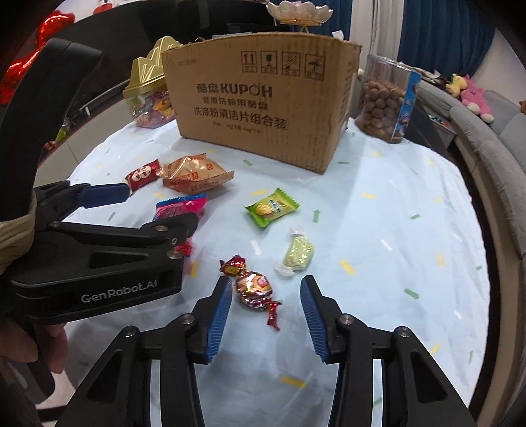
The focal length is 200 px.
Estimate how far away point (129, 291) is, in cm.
7.4
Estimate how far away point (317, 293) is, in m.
0.094
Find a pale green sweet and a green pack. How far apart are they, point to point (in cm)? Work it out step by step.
Pale green sweet: at (297, 255), depth ≈ 15.0 cm
Green pack: at (271, 207), depth ≈ 17.2 cm
Offset in the image plane ≈ 4.2 cm
Depth offset = 17.2 - 15.0 = 2.2 cm
Total distance = sqrt(offset in the image plane^2 + depth offset^2) = sqrt(4.2^2 + 2.2^2) = 4.7 cm
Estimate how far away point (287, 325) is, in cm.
12.6
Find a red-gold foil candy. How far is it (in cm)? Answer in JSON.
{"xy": [253, 287], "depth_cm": 12.9}
